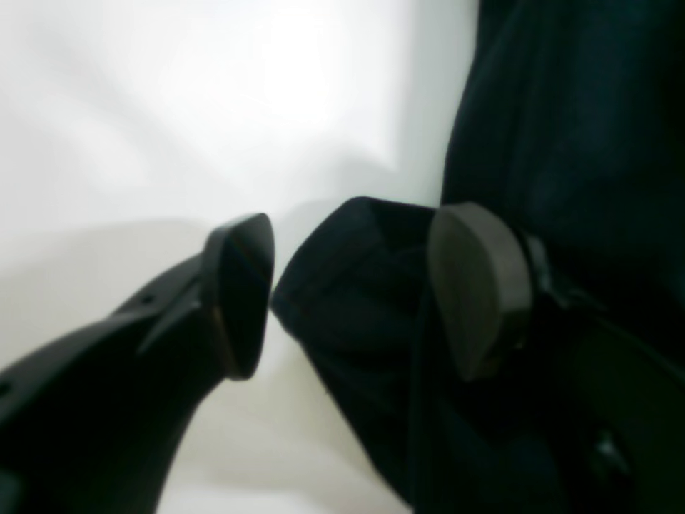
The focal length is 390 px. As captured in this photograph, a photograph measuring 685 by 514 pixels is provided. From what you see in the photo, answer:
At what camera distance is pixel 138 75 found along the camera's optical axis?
14.1cm

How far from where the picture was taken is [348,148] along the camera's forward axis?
137mm

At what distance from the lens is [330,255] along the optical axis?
0.413 ft

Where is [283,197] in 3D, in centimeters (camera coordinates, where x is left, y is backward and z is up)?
(2.1, -14.2, 2.1)

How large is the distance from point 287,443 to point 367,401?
47mm

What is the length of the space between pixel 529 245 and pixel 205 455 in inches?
5.79

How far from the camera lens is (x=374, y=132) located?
0.136m

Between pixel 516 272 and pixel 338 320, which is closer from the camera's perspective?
pixel 516 272

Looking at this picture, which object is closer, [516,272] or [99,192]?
[516,272]

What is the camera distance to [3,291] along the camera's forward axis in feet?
0.510

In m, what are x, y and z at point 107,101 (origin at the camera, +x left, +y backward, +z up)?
(0.083, -0.143, 0.055)

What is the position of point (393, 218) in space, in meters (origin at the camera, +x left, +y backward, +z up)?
(-0.017, -0.126, 0.012)

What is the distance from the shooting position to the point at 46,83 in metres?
0.144

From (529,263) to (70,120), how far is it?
6.28 inches

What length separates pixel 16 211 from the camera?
15.1 centimetres

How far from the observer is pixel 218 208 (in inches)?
5.68

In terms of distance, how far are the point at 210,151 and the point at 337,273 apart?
0.064 metres

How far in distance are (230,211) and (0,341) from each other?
10.6cm

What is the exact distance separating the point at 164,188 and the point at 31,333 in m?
0.078

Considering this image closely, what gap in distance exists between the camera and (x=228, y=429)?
15.5cm
